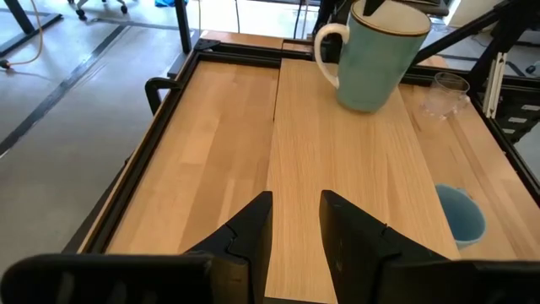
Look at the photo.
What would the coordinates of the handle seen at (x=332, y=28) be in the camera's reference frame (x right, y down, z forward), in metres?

0.075, -0.157, 0.337

